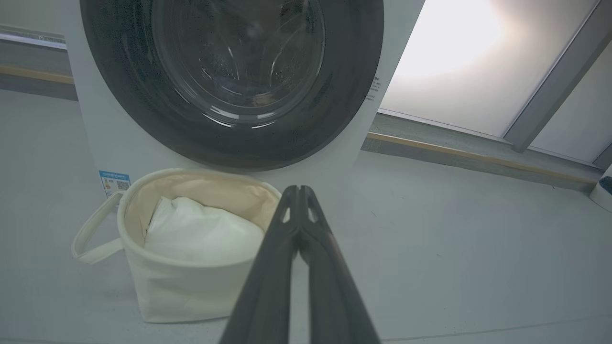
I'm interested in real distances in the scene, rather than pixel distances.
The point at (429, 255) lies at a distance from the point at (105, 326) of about eight hundred sixty-three millimetres.
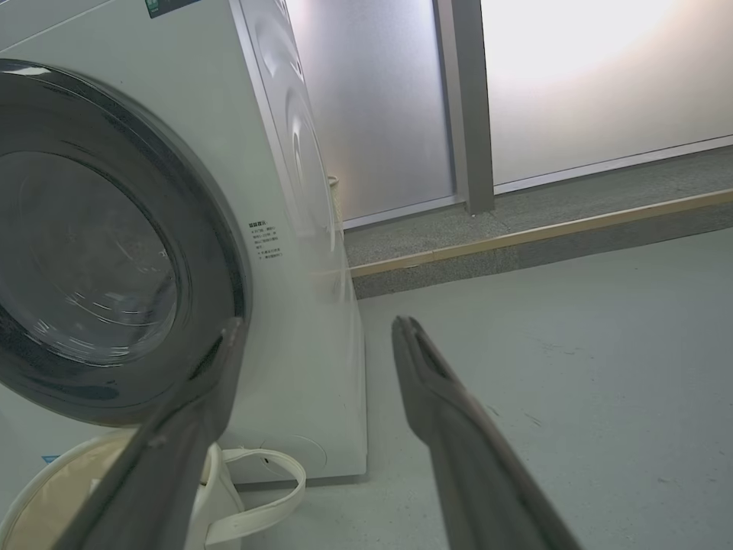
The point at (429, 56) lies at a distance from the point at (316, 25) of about three hundred sixty-six millimetres.
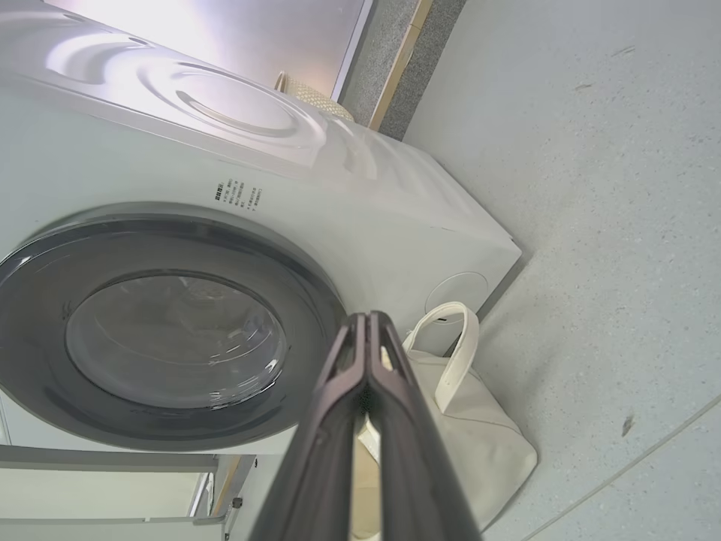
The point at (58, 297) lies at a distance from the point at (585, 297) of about six hundred seventy-one millimetres.
